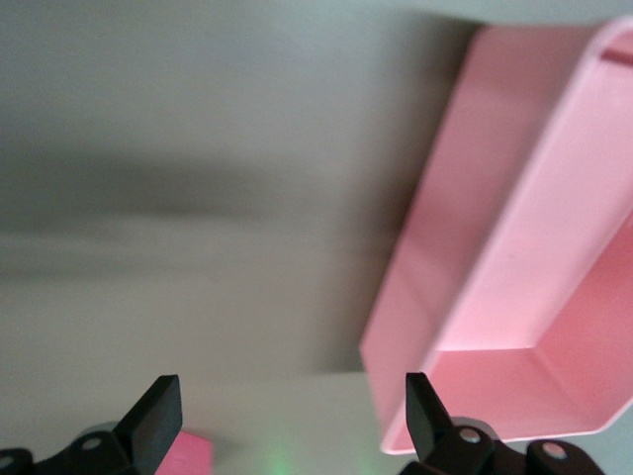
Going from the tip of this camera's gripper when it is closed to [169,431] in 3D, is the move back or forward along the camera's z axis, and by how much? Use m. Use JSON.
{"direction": "back", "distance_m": 0.026}

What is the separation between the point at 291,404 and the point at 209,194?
266mm

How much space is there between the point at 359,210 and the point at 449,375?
0.700 feet

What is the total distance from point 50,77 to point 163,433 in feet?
0.651

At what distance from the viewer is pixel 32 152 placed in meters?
0.228

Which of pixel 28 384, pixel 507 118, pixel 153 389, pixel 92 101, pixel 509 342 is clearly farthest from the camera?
pixel 509 342

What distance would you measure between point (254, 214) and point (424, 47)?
158 mm

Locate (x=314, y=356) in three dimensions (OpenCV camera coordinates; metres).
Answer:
(-0.005, 0.117, 0.380)

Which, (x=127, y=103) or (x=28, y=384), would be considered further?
(x=28, y=384)

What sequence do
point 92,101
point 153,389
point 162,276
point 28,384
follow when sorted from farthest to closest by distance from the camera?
point 28,384 → point 162,276 → point 92,101 → point 153,389

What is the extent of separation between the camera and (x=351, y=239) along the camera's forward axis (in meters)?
0.309

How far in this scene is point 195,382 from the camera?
36.9cm

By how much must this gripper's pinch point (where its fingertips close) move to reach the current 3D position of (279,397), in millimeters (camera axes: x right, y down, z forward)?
(-31, 109, 244)

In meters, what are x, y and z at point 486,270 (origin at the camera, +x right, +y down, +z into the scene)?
(0.158, 0.030, 0.360)

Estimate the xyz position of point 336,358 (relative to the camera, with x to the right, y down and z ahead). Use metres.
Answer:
(0.018, 0.122, 0.389)

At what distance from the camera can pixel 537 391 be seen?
39.7 centimetres

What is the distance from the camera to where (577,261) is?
0.377 meters

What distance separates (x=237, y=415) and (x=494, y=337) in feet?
0.961

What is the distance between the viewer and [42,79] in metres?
0.209

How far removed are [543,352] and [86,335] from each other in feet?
1.536

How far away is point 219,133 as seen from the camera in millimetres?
244

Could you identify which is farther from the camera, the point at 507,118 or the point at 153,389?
the point at 507,118

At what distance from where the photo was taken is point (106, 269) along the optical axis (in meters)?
0.282

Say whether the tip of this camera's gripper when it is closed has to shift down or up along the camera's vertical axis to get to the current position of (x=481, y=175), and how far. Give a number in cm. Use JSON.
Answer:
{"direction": "up", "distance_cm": 9.6}

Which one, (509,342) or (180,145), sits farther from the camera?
(509,342)

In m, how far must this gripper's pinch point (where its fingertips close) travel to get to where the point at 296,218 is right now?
0.146

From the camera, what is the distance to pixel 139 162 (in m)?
0.244
